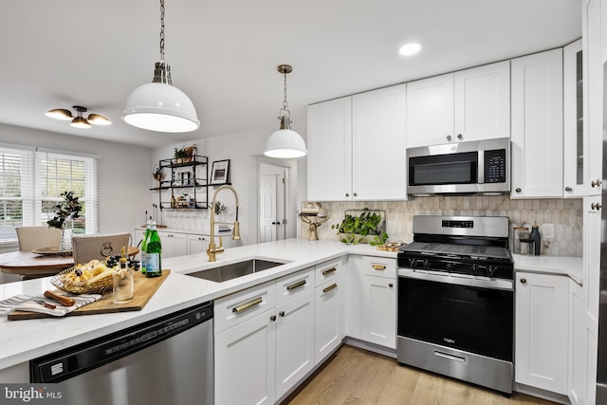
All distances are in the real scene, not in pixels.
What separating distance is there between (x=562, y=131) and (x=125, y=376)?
287cm

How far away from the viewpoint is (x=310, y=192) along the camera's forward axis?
330cm

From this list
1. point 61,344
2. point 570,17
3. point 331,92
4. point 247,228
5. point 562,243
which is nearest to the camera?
point 61,344

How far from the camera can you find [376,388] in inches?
84.6

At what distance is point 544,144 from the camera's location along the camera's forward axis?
7.07 feet

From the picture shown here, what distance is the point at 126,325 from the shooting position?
105cm

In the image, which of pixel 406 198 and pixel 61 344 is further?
pixel 406 198

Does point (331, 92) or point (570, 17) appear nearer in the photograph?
point (570, 17)

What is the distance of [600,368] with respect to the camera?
47.8 inches

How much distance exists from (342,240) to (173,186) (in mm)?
3692

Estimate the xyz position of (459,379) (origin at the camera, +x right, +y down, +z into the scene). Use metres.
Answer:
(1.15, 1.31, 2.22)

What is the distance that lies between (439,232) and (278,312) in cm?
167

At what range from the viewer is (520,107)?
2.23m

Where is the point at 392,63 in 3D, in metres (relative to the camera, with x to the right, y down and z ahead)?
(0.70, -1.09, 2.36)

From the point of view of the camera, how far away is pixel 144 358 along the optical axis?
3.66ft

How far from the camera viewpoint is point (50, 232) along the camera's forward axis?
3760 mm

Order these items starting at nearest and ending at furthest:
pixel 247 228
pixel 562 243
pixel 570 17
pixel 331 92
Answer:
pixel 570 17 → pixel 562 243 → pixel 331 92 → pixel 247 228

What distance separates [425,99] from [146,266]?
2.48 meters

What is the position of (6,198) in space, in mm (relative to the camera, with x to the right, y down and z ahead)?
(-4220, -54, 4270)

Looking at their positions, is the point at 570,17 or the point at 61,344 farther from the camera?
the point at 570,17

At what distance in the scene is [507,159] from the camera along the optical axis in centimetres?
223

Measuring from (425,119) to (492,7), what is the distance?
992 mm

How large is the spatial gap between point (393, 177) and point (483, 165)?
0.72m
